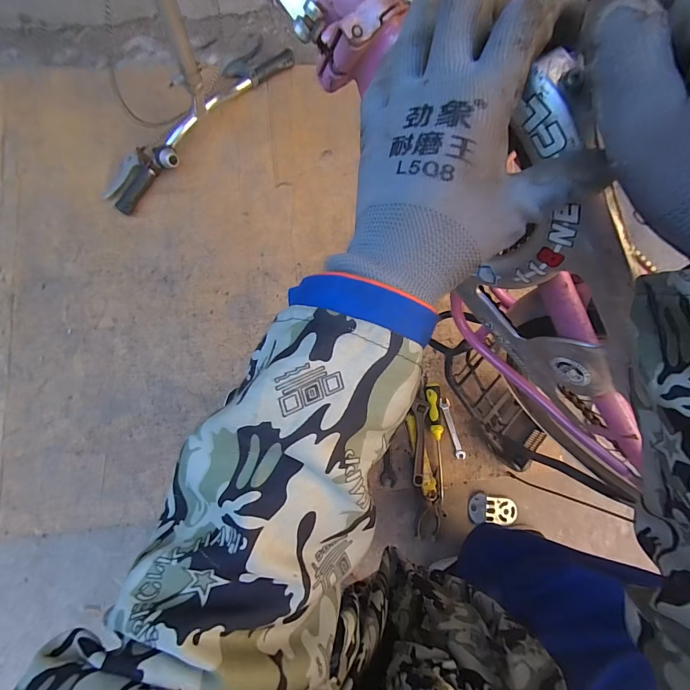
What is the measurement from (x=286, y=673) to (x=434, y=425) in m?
0.616

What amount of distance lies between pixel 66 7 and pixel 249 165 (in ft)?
2.080

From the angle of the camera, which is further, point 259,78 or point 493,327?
point 259,78

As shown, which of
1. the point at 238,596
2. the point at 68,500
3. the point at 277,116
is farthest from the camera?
the point at 277,116

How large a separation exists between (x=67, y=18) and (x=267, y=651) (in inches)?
53.98

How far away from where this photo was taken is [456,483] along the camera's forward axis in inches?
30.05

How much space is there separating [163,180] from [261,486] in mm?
803

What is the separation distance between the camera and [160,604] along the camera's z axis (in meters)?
0.157

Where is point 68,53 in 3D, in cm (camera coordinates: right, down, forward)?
(-66.1, -69.5, 84.1)

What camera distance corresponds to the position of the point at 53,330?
2.297 feet

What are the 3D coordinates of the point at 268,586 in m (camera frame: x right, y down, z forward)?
(-0.037, 0.116, 0.163)

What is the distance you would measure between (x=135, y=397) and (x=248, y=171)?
1.807ft

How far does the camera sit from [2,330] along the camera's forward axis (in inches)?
26.98

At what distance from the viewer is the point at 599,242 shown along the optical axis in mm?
225

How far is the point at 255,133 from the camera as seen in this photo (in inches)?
32.30

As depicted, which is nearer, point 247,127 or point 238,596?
point 238,596

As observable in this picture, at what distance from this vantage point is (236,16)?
86.2cm

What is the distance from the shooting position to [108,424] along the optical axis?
68.5 cm

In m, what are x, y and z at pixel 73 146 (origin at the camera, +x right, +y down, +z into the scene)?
(-0.582, -0.425, 0.750)

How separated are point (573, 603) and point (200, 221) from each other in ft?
2.870

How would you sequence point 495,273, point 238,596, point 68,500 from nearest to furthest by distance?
point 238,596 → point 495,273 → point 68,500

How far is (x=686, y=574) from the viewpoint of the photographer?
18.7cm

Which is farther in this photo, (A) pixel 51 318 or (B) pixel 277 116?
(B) pixel 277 116
